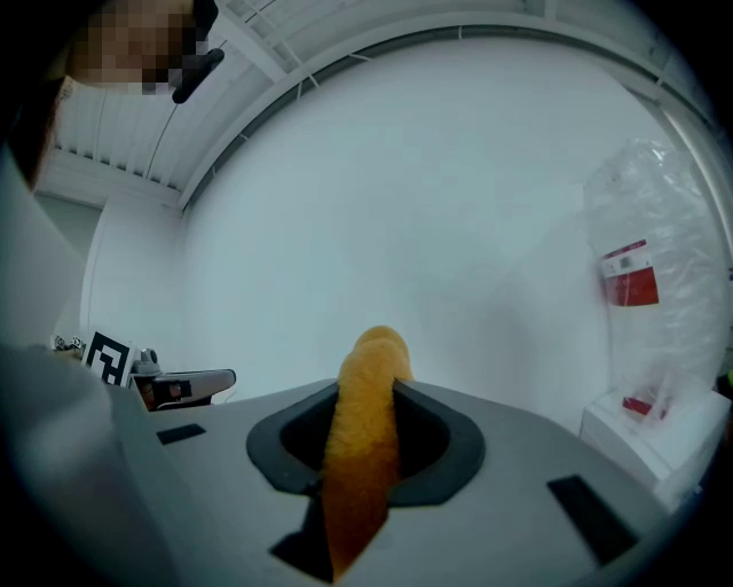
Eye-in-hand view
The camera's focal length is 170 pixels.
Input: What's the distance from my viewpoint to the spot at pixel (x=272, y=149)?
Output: 75.0 cm
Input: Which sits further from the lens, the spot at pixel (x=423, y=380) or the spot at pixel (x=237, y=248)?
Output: The spot at pixel (x=237, y=248)
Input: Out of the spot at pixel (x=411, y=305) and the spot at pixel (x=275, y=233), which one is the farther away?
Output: The spot at pixel (x=275, y=233)
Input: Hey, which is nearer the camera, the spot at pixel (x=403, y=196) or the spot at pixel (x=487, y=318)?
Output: The spot at pixel (x=487, y=318)
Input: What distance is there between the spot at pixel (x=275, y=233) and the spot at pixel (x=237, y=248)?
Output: 31.4 cm
